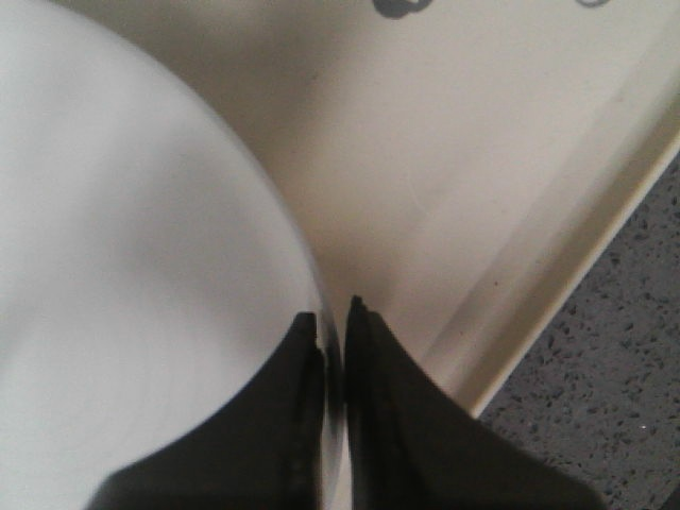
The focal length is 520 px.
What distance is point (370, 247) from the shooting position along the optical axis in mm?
152

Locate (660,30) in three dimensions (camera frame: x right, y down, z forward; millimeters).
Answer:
(88, -55, 144)

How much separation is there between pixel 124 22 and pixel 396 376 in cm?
11.8

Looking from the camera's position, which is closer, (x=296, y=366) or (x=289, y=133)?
(x=296, y=366)

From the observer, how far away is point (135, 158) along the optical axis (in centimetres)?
14.2

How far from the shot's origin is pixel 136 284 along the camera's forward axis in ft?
0.486

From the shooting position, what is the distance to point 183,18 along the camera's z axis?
14.2 centimetres

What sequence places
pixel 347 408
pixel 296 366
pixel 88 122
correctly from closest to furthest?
pixel 296 366
pixel 347 408
pixel 88 122

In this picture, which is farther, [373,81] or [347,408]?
[373,81]

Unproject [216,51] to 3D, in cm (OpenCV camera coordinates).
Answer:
(-3.4, -4.9, 14.3)

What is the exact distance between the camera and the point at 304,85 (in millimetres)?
144

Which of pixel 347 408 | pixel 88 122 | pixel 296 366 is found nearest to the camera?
pixel 296 366

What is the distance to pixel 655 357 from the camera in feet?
0.513

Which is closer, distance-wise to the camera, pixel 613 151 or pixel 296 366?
pixel 296 366

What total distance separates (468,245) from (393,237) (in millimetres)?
22

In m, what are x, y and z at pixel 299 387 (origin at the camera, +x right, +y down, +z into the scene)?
(-0.007, 0.025, 0.084)

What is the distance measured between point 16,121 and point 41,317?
0.055m

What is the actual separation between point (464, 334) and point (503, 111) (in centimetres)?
6.5

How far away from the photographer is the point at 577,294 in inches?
6.06

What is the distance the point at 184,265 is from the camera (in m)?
0.146

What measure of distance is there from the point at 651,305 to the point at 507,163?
0.061 meters

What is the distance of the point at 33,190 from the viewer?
145 mm
